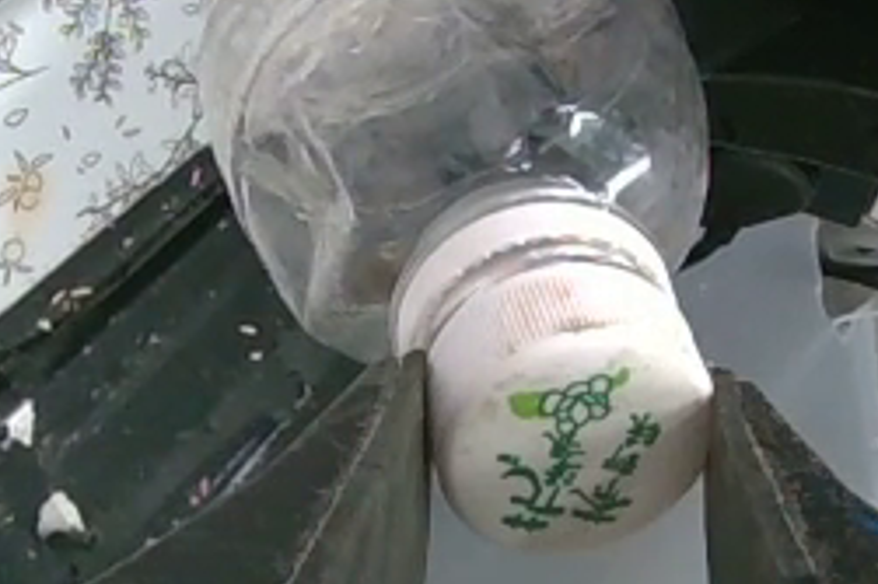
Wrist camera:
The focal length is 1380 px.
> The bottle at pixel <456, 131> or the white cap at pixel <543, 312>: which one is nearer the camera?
The white cap
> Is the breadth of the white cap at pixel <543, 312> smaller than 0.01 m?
No
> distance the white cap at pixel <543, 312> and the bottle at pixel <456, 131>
Roughly 4.5 cm
